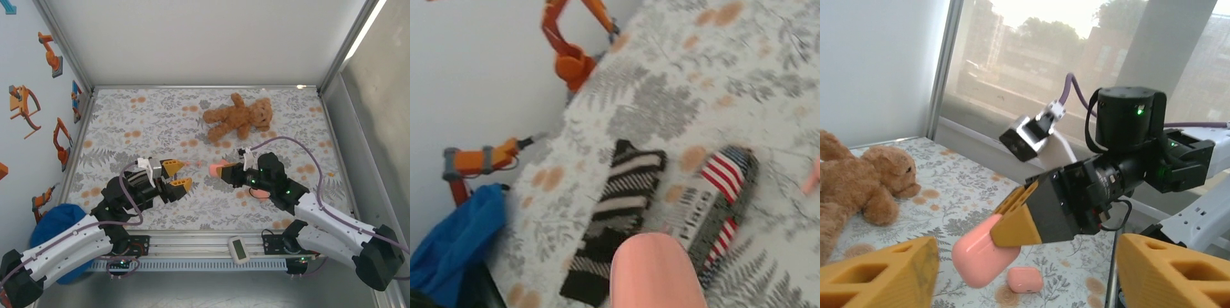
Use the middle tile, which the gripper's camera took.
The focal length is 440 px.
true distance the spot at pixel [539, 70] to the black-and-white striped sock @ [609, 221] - 15.3 inches
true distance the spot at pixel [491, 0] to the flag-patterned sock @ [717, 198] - 20.6 inches
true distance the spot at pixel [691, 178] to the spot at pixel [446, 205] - 19.6 inches
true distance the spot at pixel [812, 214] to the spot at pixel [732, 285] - 3.0 inches
